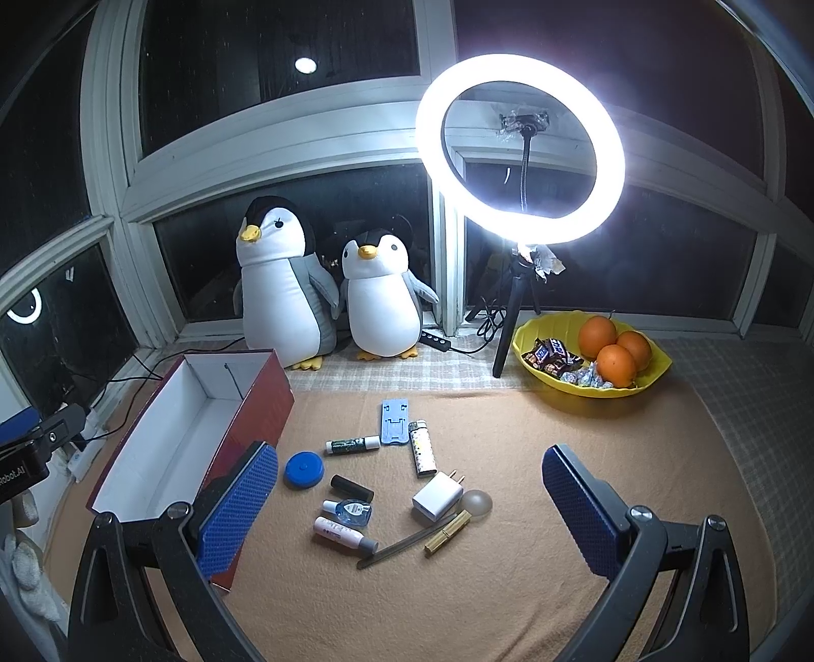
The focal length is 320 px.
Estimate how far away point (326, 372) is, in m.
0.53
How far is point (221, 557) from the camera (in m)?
0.06
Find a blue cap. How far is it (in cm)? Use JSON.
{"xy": [303, 470], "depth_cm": 35.7}
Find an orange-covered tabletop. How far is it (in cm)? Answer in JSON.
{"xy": [510, 585], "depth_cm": 24.0}
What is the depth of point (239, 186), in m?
0.45
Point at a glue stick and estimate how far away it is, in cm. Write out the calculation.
Pixel: (351, 444)
Edge pixels: (325, 449), (380, 442)
Apparent span = √((380 − 325)² + (449 − 442)²) = 55 px
True span ≈ 7.1 cm
Depth = focal length × true span / apparent span = 320 × 7.1 / 55 = 41.3 cm
